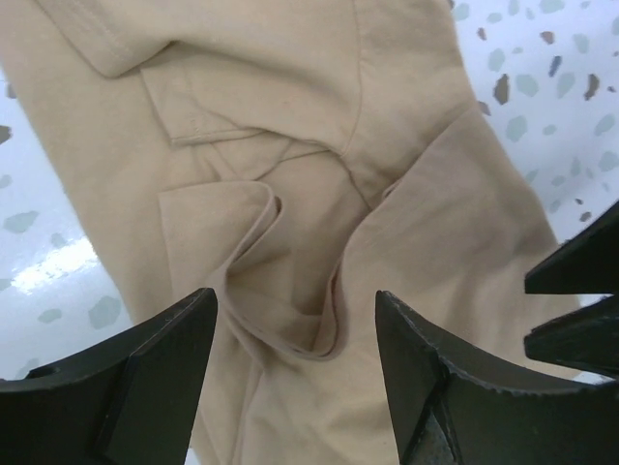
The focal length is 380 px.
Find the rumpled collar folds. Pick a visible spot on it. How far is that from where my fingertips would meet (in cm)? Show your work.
Where the fingertips would meet: at (294, 298), depth ≈ 14.8 cm
Rumpled collar folds: at (291, 281), depth ≈ 22.5 cm
Forward = object depth − fingertip depth = 22.5 − 14.8 = 7.7 cm
Right of the fingertips ≈ -0.6 cm
Down from the fingertips ≈ 0.3 cm
Straight-line distance = √(forward² + right² + down²) = √(7.7² + (-0.6)² + 0.3²) = 7.7 cm
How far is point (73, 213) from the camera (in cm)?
20.1
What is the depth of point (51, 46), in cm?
19.6
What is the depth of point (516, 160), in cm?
25.7
